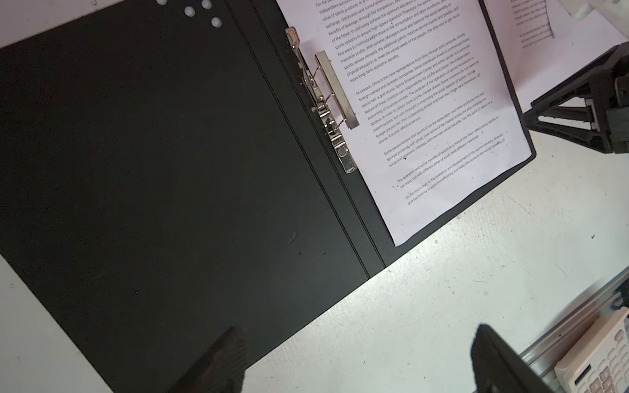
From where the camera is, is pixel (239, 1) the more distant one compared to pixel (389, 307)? no
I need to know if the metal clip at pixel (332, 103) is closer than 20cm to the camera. no
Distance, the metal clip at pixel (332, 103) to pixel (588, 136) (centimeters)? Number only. 24.3
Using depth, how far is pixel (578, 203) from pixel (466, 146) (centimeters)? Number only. 19.5
